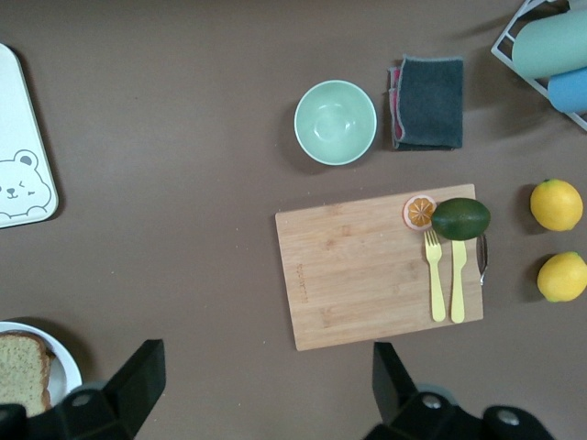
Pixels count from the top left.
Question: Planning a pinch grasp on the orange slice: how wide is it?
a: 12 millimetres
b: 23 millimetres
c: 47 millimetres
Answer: c

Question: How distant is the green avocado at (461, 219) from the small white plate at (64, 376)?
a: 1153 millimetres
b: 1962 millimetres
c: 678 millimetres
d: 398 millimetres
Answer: c

